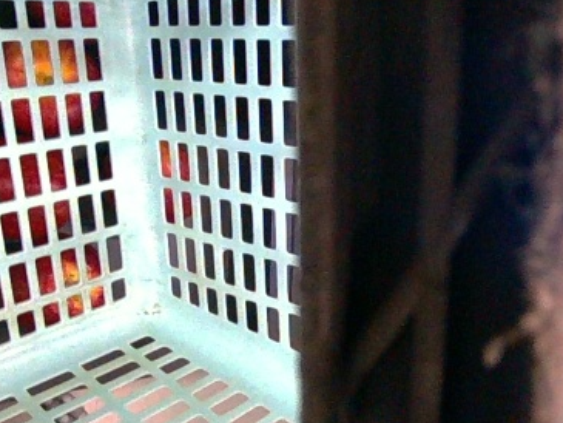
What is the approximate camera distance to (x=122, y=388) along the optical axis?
32.9 centimetres

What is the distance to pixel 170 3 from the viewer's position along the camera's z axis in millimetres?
318

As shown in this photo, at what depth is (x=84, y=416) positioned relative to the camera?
30.5 cm

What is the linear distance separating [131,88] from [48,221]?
8.5 centimetres

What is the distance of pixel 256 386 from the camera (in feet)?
1.065

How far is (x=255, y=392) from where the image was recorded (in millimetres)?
322

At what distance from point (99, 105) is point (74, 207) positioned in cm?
5.7

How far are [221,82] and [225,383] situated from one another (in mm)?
157

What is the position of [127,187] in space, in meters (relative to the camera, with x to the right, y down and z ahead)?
(-0.088, -0.014, 0.364)

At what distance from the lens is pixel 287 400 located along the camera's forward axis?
312mm

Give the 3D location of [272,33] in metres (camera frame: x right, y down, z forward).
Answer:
(-0.004, -0.078, 0.270)

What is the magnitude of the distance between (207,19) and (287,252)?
0.384 feet

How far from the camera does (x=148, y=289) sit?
1.267ft

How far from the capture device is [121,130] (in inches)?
13.89

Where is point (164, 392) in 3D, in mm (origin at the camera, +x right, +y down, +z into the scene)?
(-61, 95, 326)

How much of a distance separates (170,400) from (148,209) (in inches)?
4.54

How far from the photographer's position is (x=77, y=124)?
339mm

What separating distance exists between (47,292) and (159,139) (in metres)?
0.104
